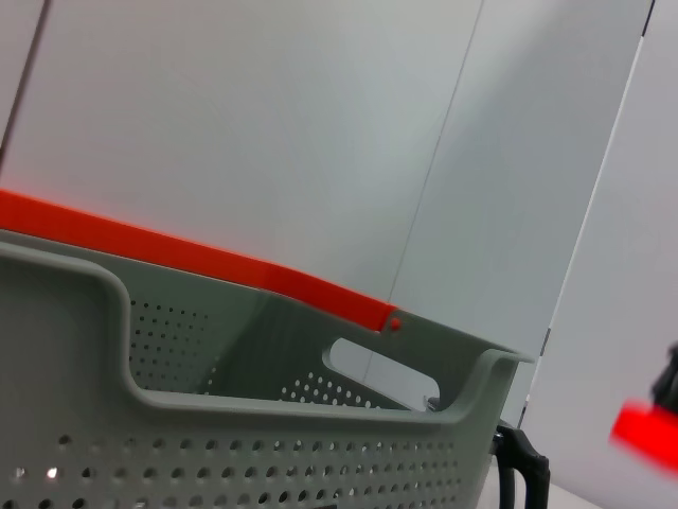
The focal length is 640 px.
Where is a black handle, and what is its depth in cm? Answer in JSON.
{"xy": [514, 451], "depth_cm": 53.5}
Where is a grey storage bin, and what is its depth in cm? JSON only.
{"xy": [152, 376], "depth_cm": 48.6}
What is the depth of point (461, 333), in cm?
42.9
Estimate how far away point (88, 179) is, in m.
0.433
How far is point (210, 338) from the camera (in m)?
0.511
